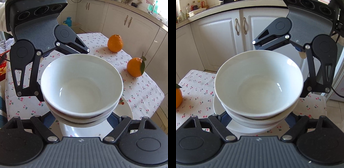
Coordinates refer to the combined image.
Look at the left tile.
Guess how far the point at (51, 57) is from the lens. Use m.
0.377m.
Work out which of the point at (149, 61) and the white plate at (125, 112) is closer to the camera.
The white plate at (125, 112).
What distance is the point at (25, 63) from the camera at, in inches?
5.0in.
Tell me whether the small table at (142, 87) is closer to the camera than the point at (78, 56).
nope
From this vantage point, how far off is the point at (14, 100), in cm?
23.3cm, roughly.
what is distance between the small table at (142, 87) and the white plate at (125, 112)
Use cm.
About 18.8cm.
